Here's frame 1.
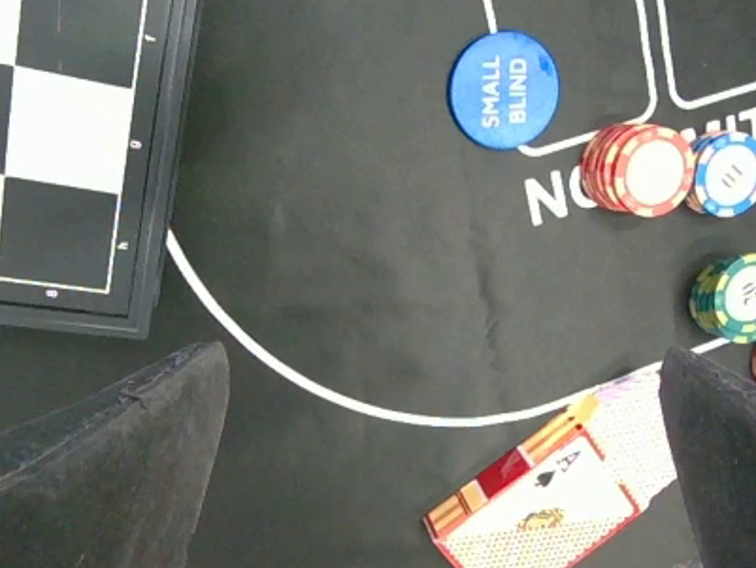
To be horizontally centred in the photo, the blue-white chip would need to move left.
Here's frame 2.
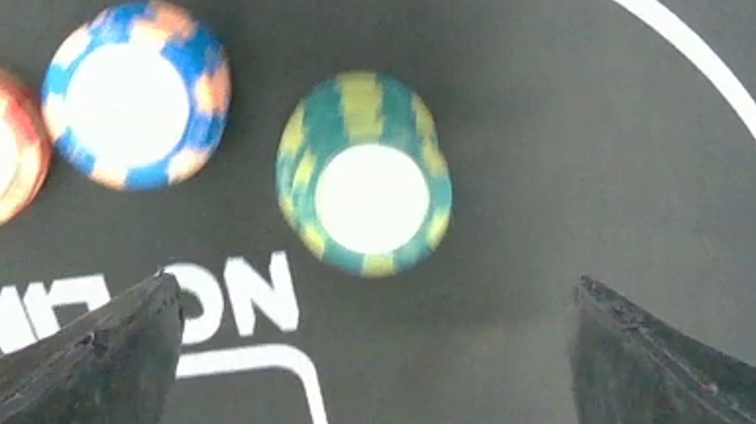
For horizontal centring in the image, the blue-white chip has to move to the right.
